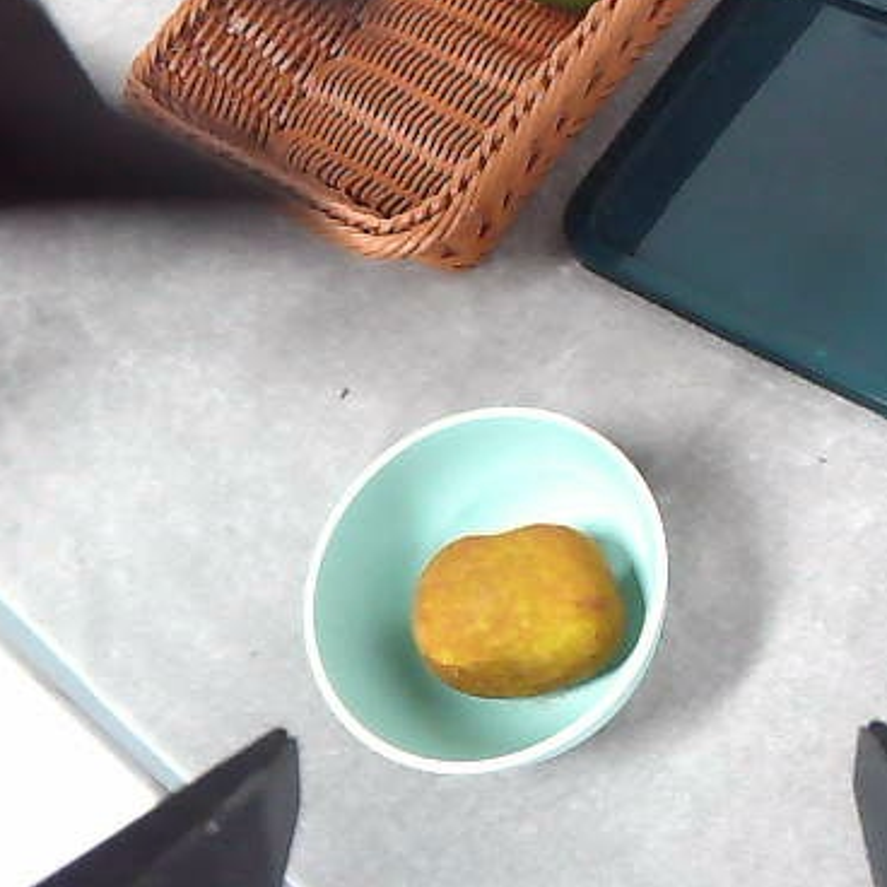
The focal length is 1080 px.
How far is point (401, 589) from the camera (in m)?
0.385
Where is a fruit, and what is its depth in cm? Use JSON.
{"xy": [519, 611], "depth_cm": 34.5}
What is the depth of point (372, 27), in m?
0.520
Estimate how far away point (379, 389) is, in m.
0.449
